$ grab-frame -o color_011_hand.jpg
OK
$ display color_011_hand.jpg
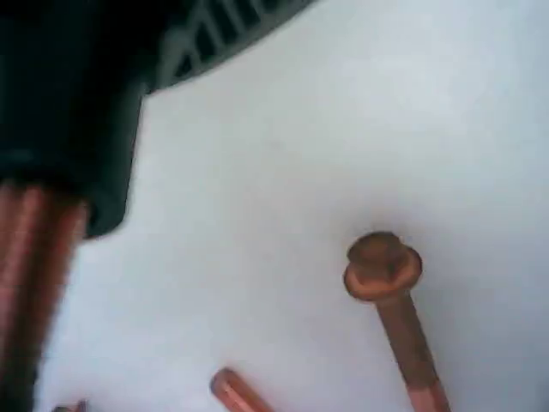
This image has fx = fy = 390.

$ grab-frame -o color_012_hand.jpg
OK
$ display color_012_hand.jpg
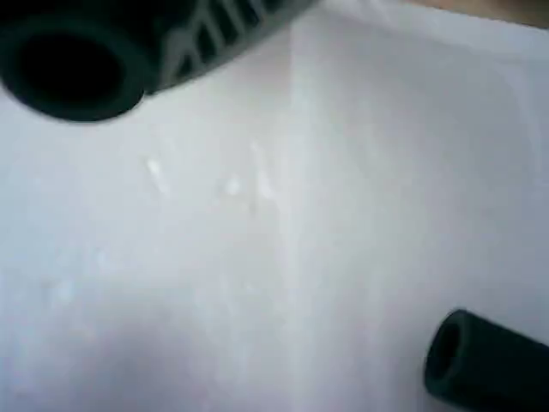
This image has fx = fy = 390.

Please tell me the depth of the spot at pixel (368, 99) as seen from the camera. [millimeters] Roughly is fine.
Roughly 172 mm.
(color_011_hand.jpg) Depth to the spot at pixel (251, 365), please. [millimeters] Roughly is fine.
Roughly 195 mm.
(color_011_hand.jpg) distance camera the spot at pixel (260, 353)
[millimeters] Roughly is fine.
Roughly 196 mm.
